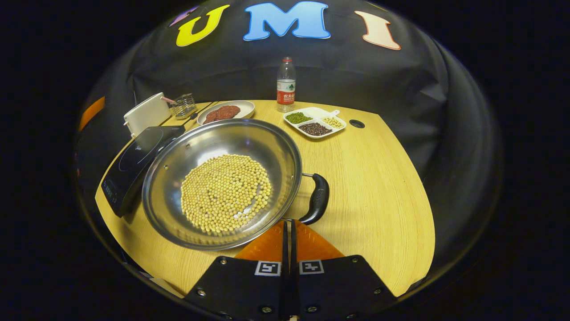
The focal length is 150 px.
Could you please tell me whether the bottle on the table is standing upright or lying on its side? The bottle is standing upright.
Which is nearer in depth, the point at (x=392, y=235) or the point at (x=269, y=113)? the point at (x=392, y=235)
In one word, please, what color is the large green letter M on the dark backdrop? Blue
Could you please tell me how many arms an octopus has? An octopus has eight arms.
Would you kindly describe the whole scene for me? A wide-angle view shows a light wooden table holding a large metal pan with round, pale yellow beans or similar pieces inside. Around it are a bottle with a red label, a divided white tray of small items, a plate with something reddish and a black appliance. Dark fabric hangs behind the table with large colorful letters on it, and a dark gripper with orange parts is in the foreground.
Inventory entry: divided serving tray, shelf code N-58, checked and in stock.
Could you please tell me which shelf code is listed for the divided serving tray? Shelf code N-58
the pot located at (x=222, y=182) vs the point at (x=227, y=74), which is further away the point at (x=227, y=74)
